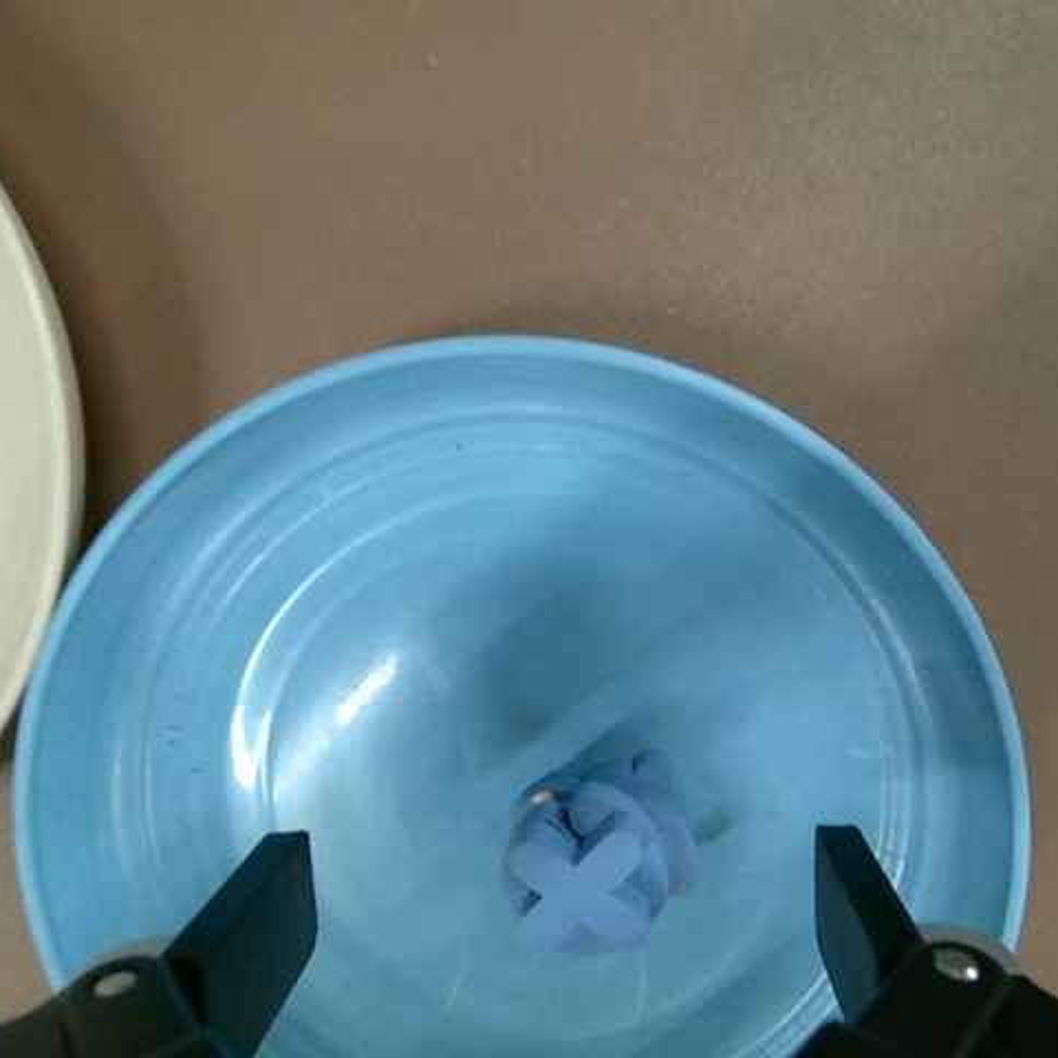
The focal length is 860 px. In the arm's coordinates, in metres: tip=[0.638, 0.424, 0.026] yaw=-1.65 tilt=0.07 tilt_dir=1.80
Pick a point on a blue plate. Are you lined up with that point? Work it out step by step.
Blue plate: pixel (455, 567)
Going straight down, the gripper lands at: (563, 842)
Gap right in the image ≈ -0.025 m
Gap up in the image ≈ 0.049 m
Image right, in the arm's axes = (cos(yaw), sin(yaw)) = (cos(-1.65), sin(-1.65)) = (-0.079, -0.997)
Image up, in the arm's axes = (-sin(yaw), cos(yaw)) = (0.997, -0.079)
Move = gap right × image right + gap up × image up = -0.025 × (-0.079, -0.997) + 0.049 × (0.997, -0.079) = (0.051, 0.021) m
New position = tip + move = (0.638, 0.424) + (0.051, 0.021) = (0.689, 0.445) m
Length of the move = √(0.051² + 0.021²) = 0.055 m
Lined up (within 0.02 m)? 0.055 ≥ 0.02, so no
